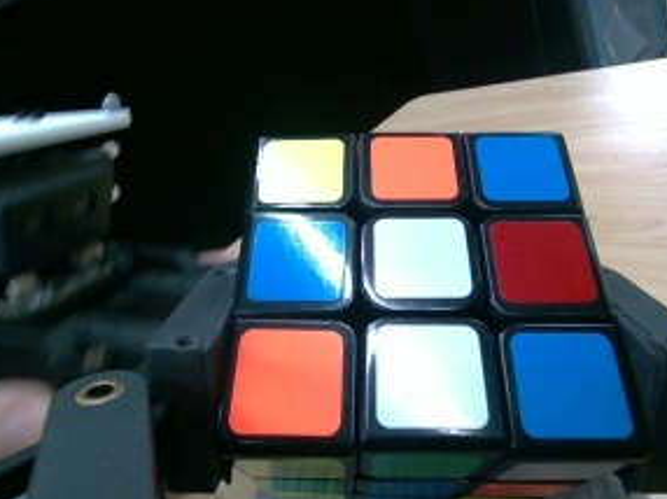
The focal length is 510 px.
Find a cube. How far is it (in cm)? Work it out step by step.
Location: (420, 271)
Endpoints: (234, 320), (614, 320)
Size in the image = 614 - 234 = 380 px
Real size: about 5.9 cm
Depth = focal length * real size / size in the image = 510 * 5.9 / 380 = 7.9 cm
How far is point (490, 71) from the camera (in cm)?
148.7
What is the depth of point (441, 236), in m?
0.086
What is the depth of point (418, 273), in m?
0.082
